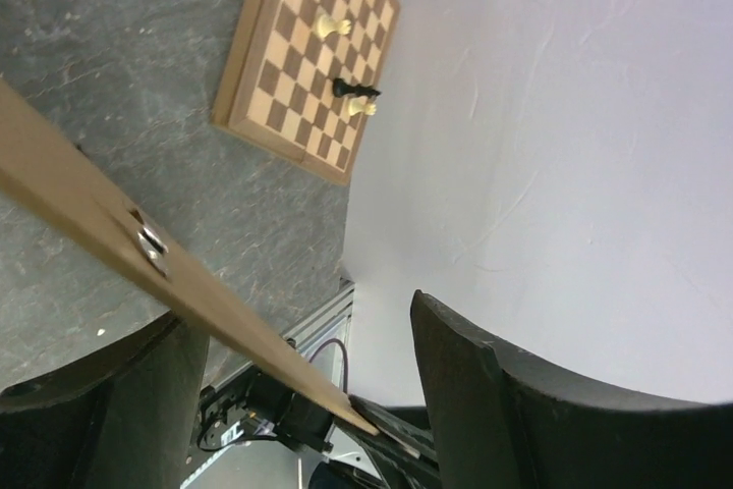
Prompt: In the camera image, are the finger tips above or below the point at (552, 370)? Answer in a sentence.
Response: In the camera image, the finger tips are above the point at (552, 370).

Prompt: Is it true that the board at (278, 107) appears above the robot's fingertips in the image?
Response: Yes.

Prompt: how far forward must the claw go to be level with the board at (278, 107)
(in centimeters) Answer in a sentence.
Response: The forward distance from the fingertips along the approach axis to the board at (278, 107) is 35.2 centimeters.

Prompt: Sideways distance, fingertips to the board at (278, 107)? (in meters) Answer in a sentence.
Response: The arm's lateral step to align the jaws with the board at (278, 107) is 0.039 meters left.

